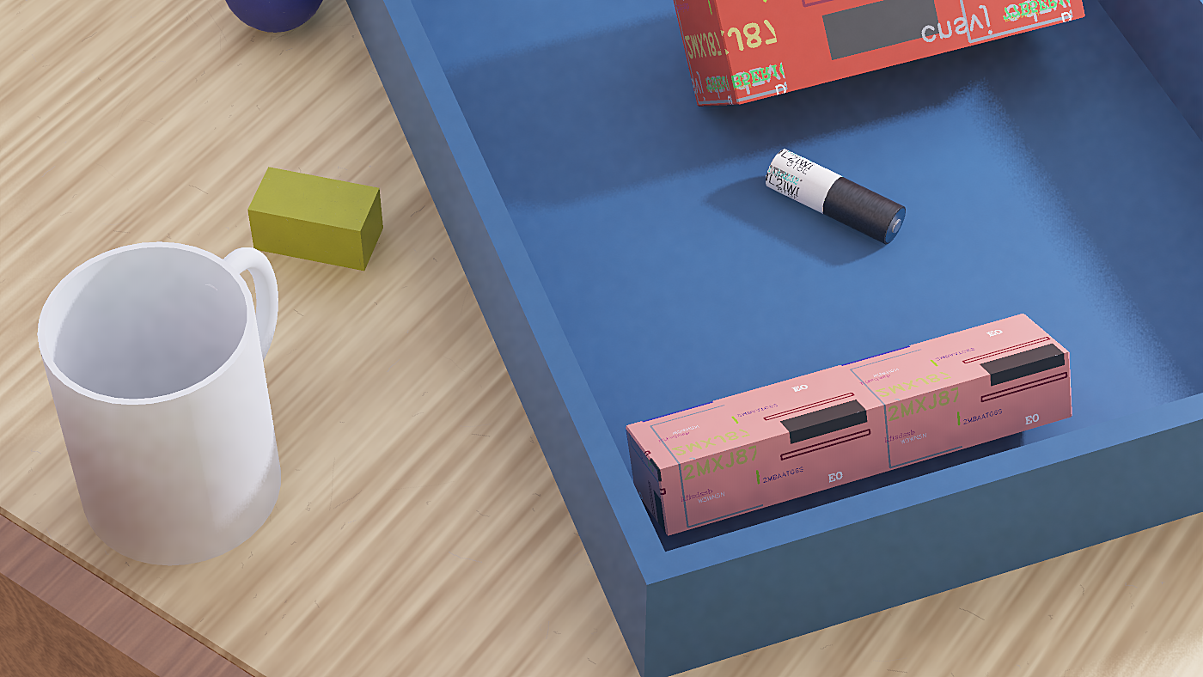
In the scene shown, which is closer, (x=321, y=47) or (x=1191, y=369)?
(x=1191, y=369)

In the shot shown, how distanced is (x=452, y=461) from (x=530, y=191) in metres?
0.17

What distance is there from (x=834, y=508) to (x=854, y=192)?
24.0cm

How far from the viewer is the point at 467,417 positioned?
1127mm

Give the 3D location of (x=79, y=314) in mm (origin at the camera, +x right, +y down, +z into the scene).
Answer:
(-228, -10, 1046)

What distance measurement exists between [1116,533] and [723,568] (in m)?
0.20

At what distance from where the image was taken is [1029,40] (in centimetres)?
129.2

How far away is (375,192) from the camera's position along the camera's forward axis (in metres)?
1.18

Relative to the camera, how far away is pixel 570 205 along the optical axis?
1212 millimetres

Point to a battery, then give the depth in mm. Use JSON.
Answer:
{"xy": [835, 196], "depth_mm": 1191}

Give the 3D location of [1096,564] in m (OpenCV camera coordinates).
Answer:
(0.221, 0.101, 1.073)

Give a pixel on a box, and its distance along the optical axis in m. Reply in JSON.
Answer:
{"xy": [848, 423], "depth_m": 1.064}

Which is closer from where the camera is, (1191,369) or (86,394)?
(86,394)

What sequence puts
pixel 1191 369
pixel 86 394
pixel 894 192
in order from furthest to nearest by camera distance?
pixel 894 192 → pixel 1191 369 → pixel 86 394

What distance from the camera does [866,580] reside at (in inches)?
40.65

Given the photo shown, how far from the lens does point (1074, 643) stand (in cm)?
104.5

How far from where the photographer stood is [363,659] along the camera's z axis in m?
1.04

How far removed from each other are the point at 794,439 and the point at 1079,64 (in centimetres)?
33.9

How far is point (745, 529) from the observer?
0.99m
